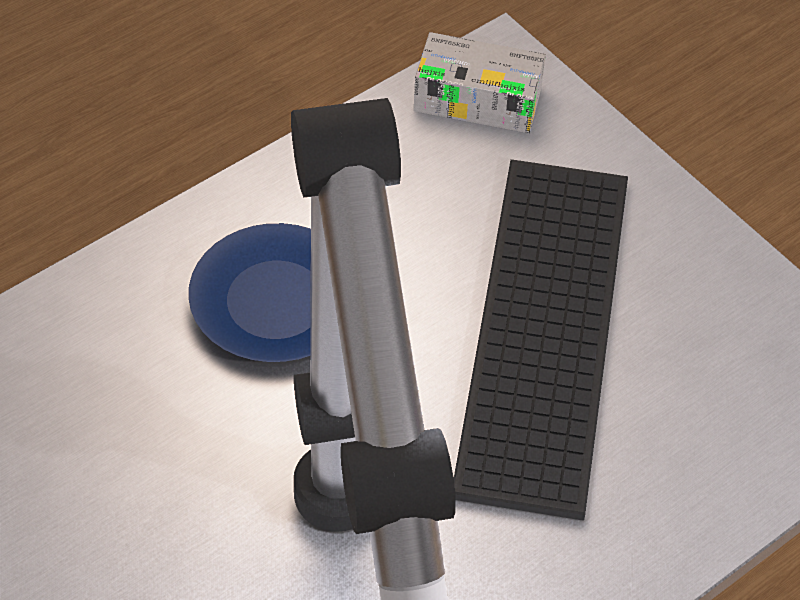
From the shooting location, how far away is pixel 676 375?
1896 mm

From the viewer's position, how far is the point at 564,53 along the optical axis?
3219 millimetres

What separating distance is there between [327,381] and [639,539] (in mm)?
380

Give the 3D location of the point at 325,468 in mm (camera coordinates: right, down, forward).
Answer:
(-69, 155, 1720)

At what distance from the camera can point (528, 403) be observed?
6.070ft

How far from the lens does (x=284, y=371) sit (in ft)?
6.19

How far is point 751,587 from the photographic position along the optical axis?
2.60 m

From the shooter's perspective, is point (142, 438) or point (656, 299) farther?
point (656, 299)

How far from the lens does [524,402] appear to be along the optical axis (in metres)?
1.85

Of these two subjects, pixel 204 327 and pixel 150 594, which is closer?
pixel 150 594

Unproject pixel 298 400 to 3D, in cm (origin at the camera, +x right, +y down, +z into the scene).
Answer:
(-9.1, 9.0, 166.4)

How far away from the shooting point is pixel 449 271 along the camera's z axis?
1.97m

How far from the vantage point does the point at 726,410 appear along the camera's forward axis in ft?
6.14

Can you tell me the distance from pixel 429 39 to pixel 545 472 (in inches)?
21.82

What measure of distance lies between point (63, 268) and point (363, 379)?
74.0cm

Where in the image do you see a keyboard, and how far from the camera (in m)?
(542, 342), 1.899 m

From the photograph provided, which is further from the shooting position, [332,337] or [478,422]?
[478,422]

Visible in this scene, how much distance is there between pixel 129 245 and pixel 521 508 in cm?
51.4
